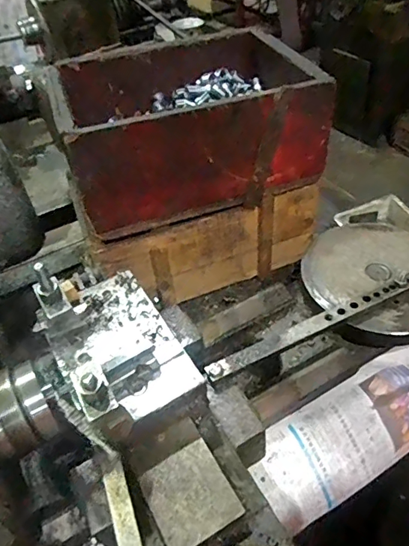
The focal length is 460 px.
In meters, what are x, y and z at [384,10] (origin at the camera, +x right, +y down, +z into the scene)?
(0.805, -1.171, 2.047)

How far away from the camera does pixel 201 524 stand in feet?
1.26

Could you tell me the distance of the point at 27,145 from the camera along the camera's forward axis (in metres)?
1.58

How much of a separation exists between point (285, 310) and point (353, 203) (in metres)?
0.44

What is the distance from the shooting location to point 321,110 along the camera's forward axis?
1.999ft

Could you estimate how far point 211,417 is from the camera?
46.3cm

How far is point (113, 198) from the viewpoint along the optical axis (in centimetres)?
58.8

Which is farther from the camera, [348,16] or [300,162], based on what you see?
[348,16]

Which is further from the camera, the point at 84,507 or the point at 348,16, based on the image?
the point at 348,16

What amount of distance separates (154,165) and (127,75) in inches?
10.10

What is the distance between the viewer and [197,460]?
16.59 inches

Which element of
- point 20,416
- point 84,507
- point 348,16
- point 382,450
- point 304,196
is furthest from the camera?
point 348,16

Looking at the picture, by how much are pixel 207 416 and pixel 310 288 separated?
213mm

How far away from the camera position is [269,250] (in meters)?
0.76

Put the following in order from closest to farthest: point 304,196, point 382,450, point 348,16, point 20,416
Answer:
1. point 20,416
2. point 382,450
3. point 304,196
4. point 348,16

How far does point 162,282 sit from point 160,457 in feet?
1.04

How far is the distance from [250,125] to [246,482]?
0.41 metres

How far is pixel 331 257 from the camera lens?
59.8 centimetres

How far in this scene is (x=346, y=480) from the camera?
0.55 metres

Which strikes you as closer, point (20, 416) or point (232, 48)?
point (20, 416)

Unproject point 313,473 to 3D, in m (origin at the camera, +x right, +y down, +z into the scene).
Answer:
(0.128, 0.233, 0.542)

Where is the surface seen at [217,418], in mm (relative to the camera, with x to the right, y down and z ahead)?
(14, 146, 466)

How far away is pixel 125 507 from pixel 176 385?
0.11 m
